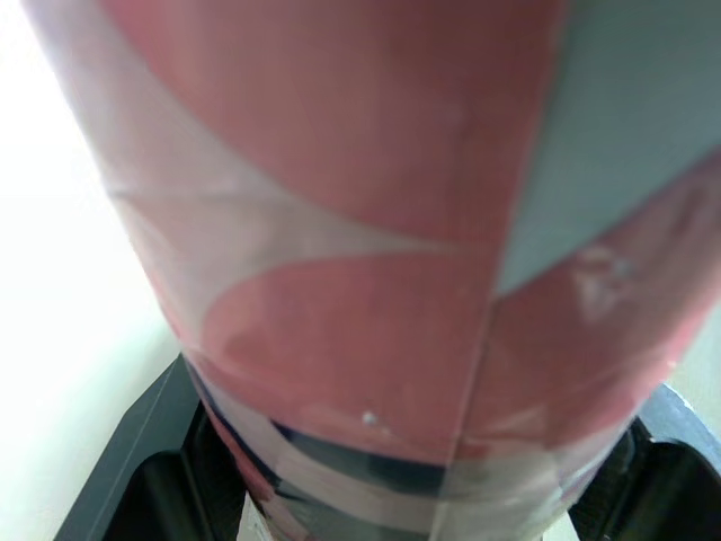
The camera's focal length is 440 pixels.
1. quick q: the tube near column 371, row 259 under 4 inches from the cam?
yes
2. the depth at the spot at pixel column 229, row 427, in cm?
6.2 centimeters
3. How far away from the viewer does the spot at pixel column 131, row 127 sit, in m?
0.048 meters
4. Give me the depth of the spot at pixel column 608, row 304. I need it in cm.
4.9 centimeters
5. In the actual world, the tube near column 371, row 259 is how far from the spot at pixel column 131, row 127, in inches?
1.2 inches
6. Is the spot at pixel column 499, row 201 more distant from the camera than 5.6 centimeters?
no
